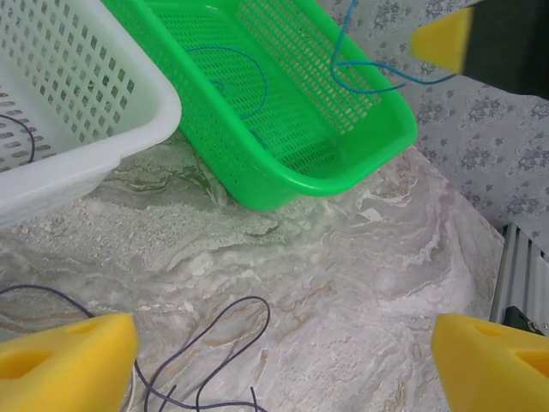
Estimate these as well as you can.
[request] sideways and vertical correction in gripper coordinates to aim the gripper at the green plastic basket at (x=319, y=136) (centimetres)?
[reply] right by 4.8; down by 3.8
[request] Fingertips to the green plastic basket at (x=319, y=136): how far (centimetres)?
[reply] 37.9
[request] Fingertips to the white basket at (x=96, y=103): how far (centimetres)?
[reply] 22.7
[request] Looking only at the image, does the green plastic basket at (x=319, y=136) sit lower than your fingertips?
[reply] no
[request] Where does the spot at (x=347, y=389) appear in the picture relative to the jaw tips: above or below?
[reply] below
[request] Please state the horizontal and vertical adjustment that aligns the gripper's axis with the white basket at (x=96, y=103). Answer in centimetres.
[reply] left by 13.5; up by 3.5
